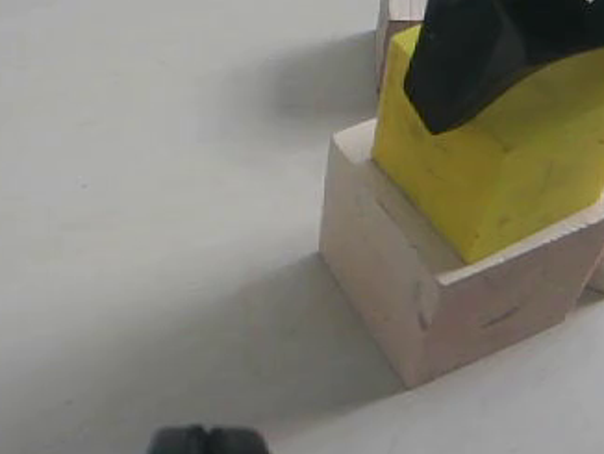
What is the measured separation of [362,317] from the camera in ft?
1.327

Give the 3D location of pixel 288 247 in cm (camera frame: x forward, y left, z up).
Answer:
(42.8, 0.7, -1.0)

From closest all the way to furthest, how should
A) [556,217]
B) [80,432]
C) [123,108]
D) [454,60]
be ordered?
[454,60], [556,217], [80,432], [123,108]

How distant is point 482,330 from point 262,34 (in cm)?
22.7

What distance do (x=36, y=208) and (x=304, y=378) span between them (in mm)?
157

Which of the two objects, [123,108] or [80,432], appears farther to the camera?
[123,108]

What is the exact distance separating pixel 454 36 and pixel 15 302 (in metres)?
0.236

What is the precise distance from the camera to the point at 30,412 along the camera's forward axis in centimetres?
37.0

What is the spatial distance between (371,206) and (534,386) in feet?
0.355

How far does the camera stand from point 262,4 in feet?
1.742

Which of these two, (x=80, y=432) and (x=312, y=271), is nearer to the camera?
(x=80, y=432)

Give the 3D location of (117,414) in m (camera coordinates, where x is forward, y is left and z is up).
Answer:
(0.372, 0.076, -0.078)

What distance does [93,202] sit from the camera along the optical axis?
439 millimetres

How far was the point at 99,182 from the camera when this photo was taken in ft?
1.465

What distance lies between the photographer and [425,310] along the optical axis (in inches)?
13.52

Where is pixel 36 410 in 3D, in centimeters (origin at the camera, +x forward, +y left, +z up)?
(37.0, 11.1, -7.7)

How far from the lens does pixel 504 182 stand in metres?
0.296

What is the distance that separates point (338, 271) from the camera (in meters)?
0.414

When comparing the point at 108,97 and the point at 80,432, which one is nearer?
the point at 80,432

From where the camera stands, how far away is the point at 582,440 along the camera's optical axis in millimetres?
378

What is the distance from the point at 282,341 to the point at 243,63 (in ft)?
0.576

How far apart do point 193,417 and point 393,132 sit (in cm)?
14.2

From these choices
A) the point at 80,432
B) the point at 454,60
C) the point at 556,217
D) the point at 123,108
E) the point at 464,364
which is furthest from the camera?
the point at 123,108
